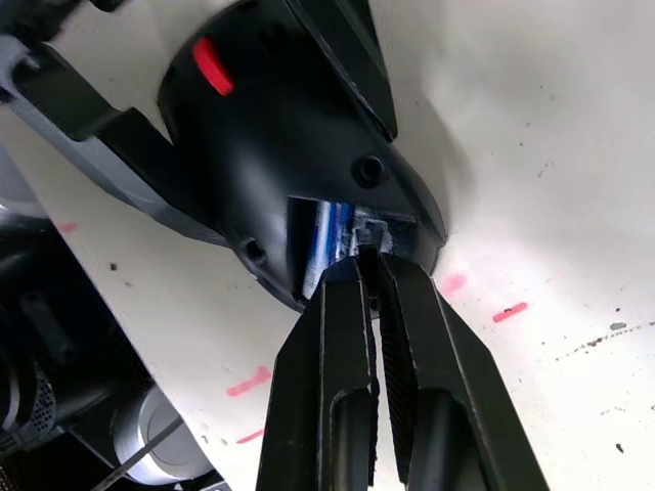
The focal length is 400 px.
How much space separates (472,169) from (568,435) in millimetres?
95

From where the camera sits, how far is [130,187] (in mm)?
107

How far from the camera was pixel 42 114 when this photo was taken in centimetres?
9.4

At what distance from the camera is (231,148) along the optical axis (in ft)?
0.362

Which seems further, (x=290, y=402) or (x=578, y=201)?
(x=578, y=201)

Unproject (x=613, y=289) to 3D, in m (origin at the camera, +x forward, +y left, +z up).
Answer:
(0.118, -0.087, -0.015)

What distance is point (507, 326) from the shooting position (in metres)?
0.128

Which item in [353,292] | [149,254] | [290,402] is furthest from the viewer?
[149,254]

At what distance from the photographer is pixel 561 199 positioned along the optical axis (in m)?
0.116

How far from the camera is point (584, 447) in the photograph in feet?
0.426

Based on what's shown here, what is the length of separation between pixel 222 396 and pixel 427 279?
0.372 feet

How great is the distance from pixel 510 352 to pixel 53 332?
0.301m

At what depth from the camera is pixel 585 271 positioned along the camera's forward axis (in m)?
0.119

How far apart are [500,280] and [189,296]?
113 millimetres

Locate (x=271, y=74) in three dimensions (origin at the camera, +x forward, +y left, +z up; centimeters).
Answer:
(10.8, 1.5, 4.6)

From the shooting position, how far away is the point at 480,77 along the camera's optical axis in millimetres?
114

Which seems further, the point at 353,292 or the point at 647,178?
the point at 647,178
